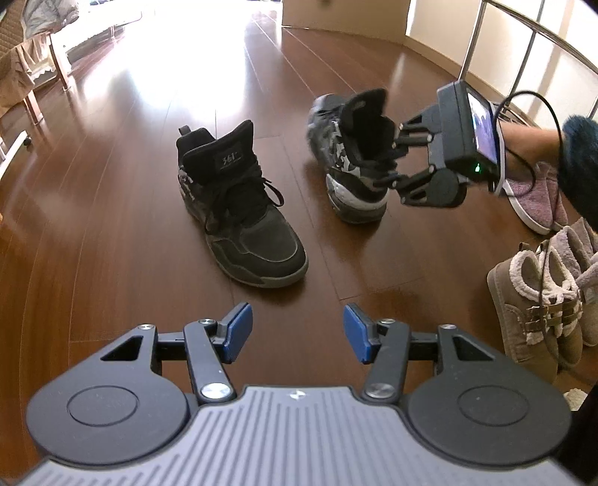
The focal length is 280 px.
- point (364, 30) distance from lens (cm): 133.9
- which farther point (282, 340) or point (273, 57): point (273, 57)
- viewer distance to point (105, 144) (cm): 59.0
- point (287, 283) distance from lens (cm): 35.6
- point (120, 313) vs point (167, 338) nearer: point (167, 338)
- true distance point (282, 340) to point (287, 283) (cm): 7.4
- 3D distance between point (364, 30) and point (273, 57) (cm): 86.8
